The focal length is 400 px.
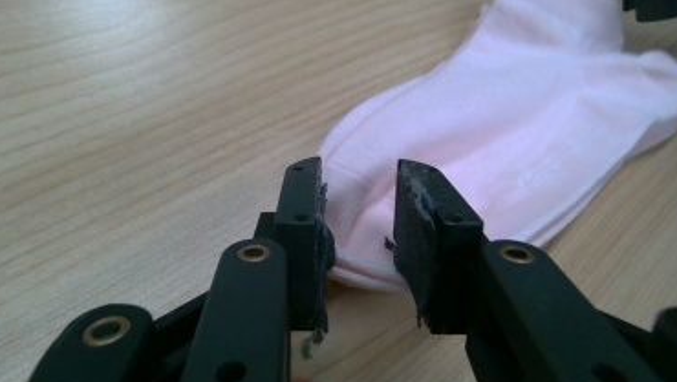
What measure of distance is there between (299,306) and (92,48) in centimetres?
11.8

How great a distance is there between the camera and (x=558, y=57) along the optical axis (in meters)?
0.175

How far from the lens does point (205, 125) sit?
12.7 cm

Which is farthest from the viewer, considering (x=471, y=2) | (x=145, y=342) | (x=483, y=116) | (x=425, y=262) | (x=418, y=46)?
(x=471, y=2)

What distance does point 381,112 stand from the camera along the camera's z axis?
0.425 feet

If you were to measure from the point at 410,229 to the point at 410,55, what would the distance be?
10.6cm

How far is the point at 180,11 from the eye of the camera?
0.150 meters

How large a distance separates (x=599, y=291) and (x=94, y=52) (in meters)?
0.186

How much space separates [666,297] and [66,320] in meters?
0.181

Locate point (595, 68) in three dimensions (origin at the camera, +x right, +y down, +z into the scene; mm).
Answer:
(110, -53, 174)

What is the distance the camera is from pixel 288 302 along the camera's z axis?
62 mm

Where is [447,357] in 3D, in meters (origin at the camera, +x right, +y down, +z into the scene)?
(0.029, 0.045, 0.109)

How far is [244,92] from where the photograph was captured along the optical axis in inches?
5.41

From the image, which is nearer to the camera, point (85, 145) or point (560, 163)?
point (85, 145)

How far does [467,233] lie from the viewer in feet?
0.242

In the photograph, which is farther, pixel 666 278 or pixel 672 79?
pixel 672 79

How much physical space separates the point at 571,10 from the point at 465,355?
166 millimetres

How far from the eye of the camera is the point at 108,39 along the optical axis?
134 mm

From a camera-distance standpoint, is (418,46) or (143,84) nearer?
(143,84)

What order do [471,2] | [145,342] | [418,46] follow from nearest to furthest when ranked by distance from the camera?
[145,342], [418,46], [471,2]

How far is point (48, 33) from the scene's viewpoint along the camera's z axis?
12.9 cm

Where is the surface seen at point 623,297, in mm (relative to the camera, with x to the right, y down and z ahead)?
(93, 35, 134)

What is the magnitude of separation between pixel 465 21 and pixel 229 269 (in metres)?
0.179
